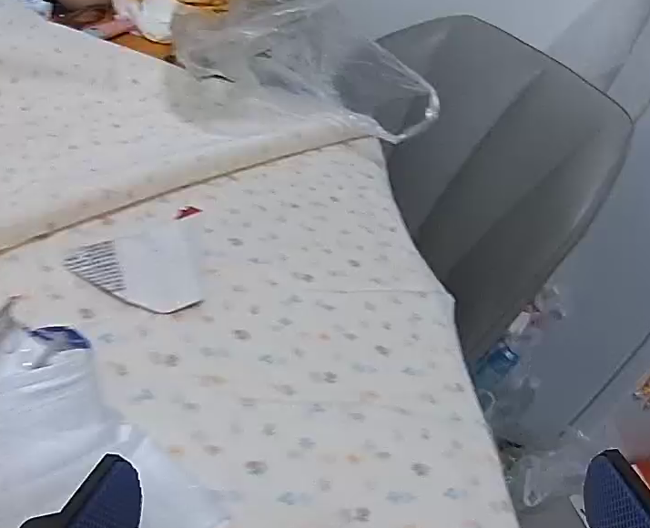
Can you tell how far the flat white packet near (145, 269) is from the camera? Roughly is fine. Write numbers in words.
thirty centimetres
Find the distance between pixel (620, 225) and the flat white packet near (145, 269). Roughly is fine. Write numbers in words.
one hundred ten centimetres
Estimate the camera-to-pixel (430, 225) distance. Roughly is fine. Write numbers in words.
eighty-five centimetres
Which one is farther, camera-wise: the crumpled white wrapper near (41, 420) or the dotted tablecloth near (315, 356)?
the dotted tablecloth
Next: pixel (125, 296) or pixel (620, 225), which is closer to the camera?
pixel (125, 296)
